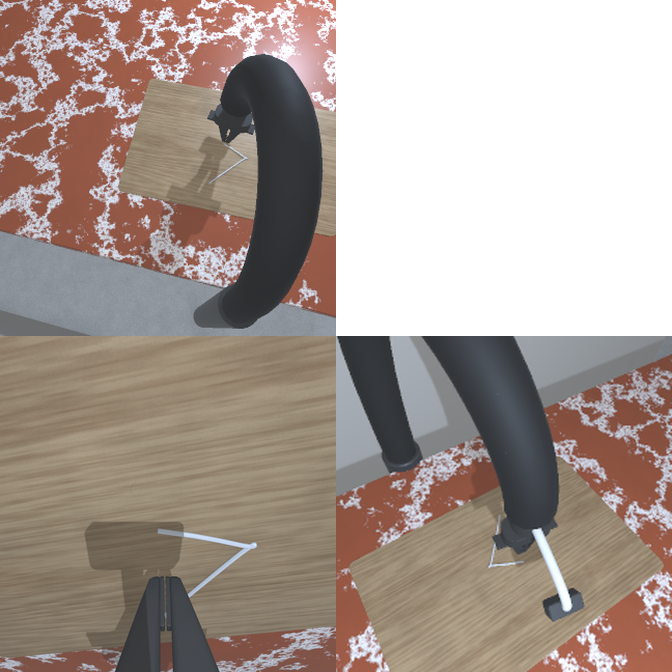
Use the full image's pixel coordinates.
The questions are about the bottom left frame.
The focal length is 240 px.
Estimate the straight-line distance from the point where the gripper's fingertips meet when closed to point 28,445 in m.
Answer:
0.102

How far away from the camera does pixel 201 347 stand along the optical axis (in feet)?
0.311

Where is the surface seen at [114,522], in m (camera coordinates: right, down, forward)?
(-0.035, 0.012, 0.153)

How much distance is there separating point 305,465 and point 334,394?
0.036m

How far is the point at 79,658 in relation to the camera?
29.9cm

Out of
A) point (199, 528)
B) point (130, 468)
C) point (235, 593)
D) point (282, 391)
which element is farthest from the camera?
point (235, 593)

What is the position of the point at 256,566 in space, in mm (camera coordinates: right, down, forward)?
(69, 49, 186)

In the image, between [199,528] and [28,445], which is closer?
[28,445]

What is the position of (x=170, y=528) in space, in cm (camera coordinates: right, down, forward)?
(0.1, 1.6, 15.7)

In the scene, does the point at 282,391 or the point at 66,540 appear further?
the point at 66,540

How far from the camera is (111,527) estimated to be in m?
0.156

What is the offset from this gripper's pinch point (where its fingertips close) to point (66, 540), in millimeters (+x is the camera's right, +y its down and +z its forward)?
(-68, -18, 25)

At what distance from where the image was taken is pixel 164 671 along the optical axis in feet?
1.106

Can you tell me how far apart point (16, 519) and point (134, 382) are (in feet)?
0.370

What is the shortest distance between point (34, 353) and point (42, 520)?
0.094 metres

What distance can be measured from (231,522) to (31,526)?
13.0 cm

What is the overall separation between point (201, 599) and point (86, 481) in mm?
149

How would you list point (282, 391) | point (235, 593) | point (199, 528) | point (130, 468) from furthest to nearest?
point (235, 593) > point (199, 528) > point (130, 468) > point (282, 391)

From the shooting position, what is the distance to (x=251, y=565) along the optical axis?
0.185m

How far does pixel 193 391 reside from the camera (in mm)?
105

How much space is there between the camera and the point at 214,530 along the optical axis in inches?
6.29

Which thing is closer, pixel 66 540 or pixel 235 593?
pixel 66 540

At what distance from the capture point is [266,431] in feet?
0.385

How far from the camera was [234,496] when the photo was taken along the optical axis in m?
0.142

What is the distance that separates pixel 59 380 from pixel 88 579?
0.481 feet

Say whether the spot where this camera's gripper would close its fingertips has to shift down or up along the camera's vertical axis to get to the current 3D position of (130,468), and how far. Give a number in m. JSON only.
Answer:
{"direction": "up", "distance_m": 0.063}

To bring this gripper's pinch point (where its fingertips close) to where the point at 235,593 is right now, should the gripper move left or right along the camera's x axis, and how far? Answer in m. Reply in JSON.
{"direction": "right", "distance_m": 0.061}
